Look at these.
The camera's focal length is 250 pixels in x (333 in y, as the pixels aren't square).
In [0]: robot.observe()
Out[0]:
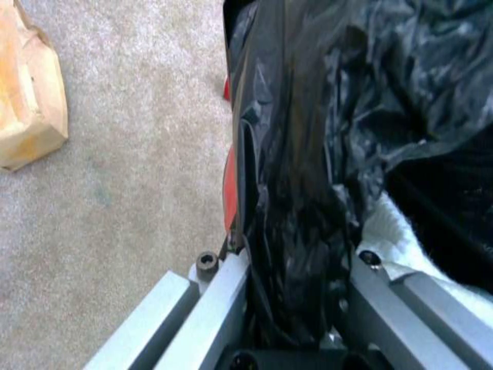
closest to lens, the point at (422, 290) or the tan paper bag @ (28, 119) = the point at (422, 290)
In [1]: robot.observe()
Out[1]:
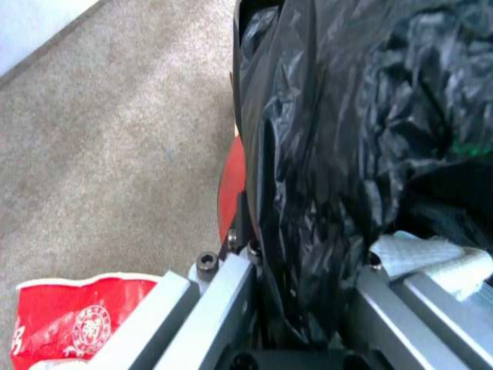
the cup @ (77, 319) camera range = 29.1 cm
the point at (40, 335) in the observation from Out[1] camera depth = 27.7 cm
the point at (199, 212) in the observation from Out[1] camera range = 41.2 cm
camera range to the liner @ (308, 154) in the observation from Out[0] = 7.8 cm
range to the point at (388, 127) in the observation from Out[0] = 7.6 cm
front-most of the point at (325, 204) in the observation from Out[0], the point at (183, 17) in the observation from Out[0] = the point at (325, 204) in the observation from Out[0]
